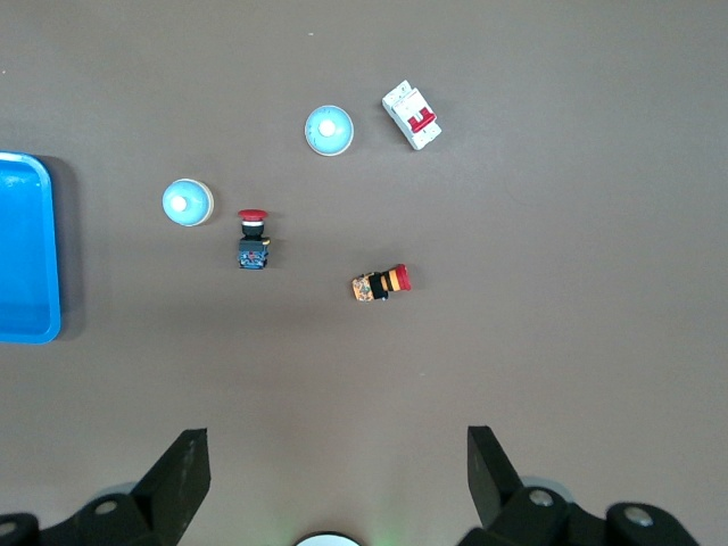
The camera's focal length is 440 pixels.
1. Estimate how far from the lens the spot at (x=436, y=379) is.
664 mm.
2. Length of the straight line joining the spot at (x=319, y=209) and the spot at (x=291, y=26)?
236 mm.
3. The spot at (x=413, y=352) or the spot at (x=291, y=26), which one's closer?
The spot at (x=291, y=26).
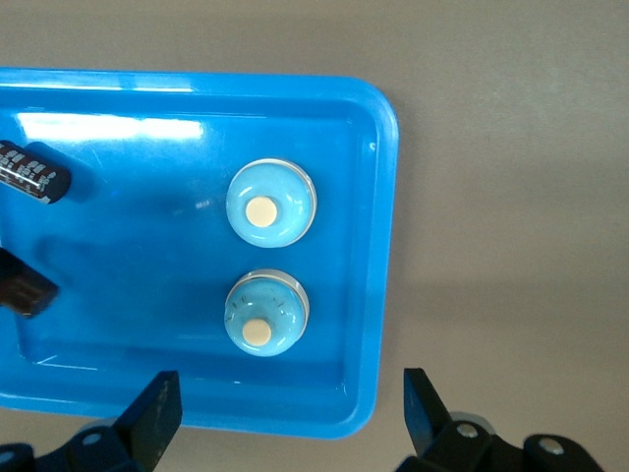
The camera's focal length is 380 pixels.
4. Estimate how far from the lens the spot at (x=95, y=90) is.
244 mm.
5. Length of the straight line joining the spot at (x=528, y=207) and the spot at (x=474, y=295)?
75 mm.
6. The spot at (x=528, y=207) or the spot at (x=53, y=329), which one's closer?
The spot at (x=528, y=207).
